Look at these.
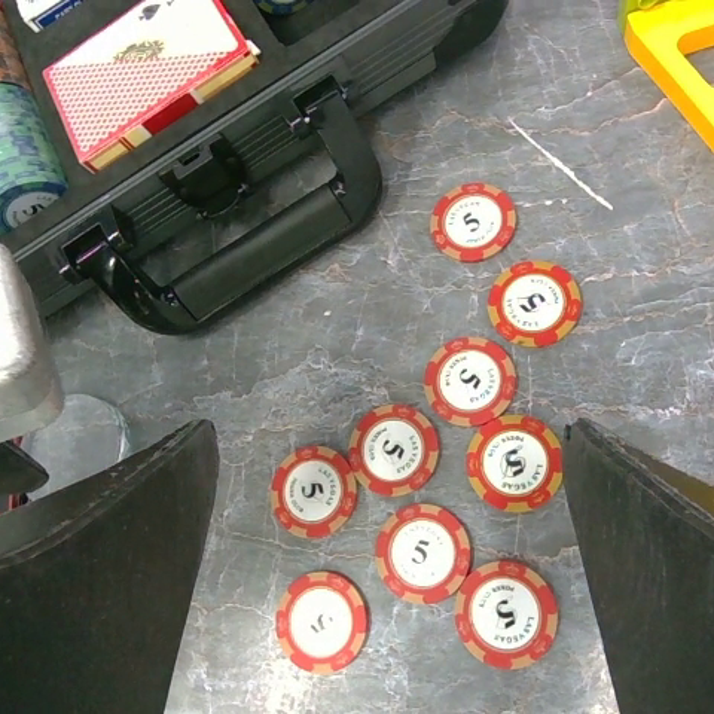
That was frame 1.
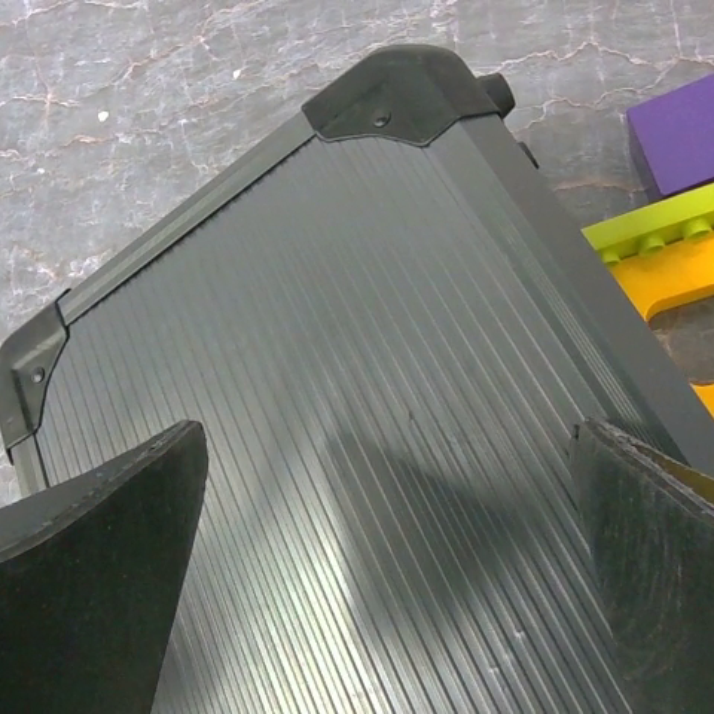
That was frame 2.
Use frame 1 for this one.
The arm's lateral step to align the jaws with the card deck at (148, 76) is eleven centimetres to the left.
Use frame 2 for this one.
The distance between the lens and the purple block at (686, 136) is twenty-two centimetres.
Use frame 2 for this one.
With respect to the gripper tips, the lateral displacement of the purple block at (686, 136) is ten centimetres to the right.
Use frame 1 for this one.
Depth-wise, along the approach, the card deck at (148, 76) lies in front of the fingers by twenty centimetres.
